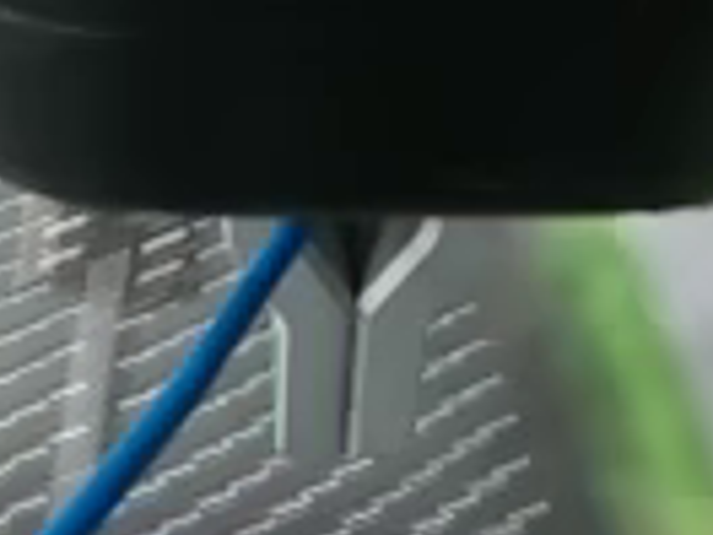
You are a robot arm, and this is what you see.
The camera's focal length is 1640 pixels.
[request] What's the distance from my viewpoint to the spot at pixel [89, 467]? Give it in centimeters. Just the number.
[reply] 42.9
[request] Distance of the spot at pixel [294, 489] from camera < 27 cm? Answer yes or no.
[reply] no
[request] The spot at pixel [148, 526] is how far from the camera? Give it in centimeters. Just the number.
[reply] 41.5
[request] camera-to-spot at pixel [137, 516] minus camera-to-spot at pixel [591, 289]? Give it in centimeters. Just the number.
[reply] -16.0
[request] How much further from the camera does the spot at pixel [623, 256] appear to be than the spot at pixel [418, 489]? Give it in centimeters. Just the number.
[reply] 14.8
